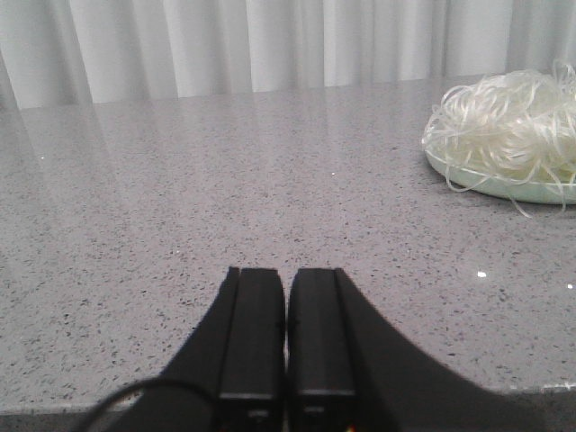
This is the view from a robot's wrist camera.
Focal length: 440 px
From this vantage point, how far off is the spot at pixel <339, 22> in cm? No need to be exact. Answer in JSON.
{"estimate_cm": 72}

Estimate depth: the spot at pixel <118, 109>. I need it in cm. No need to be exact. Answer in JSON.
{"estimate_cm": 73}

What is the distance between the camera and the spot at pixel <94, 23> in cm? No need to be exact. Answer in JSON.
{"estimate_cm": 74}

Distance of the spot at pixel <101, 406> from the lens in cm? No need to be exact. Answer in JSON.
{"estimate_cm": 19}

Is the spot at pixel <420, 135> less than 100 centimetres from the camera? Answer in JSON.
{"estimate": true}

